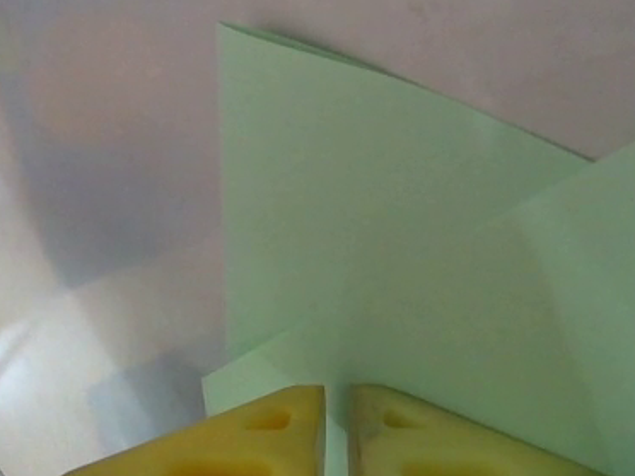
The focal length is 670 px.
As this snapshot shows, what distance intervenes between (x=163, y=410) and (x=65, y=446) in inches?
6.30

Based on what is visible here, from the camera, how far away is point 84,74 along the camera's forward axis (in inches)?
5.67

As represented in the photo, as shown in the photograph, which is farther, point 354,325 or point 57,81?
point 57,81

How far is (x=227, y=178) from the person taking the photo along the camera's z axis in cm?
10.9

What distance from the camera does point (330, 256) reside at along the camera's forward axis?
0.305 feet

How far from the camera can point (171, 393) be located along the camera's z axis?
166mm

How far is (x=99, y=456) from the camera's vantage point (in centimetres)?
25.7

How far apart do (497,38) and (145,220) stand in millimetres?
99

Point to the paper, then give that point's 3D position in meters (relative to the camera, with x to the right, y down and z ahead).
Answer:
(386, 229), at (0.008, -0.001, 0.082)

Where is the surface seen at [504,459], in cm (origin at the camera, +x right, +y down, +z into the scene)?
(2.0, 2.3, 7.2)

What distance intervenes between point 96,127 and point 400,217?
0.093 m

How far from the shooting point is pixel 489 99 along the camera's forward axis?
0.206 feet

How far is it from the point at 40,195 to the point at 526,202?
0.580 ft

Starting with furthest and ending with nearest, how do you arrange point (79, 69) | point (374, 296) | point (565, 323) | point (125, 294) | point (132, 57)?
point (125, 294)
point (79, 69)
point (132, 57)
point (374, 296)
point (565, 323)

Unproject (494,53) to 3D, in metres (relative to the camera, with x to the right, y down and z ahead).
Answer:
(0.016, -0.017, 0.060)

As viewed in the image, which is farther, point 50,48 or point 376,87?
point 50,48

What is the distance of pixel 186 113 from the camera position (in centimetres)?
11.2

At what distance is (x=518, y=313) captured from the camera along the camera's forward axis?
69 millimetres
